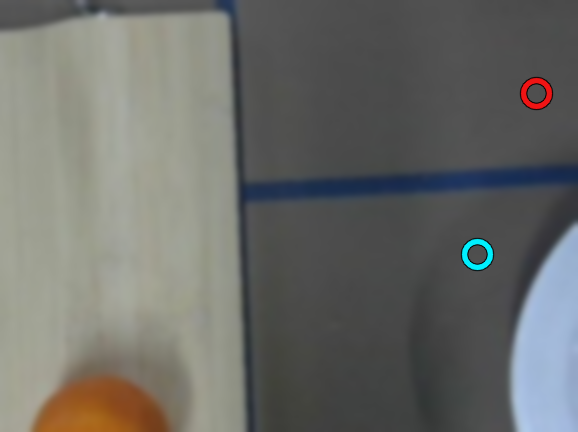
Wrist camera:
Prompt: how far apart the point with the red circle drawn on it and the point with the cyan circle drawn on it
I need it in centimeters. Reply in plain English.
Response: Around 9.0 centimeters.

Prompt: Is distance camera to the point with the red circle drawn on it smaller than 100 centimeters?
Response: Yep

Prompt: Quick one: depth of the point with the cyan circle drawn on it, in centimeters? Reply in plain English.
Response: About 49.0 centimeters from the camera.

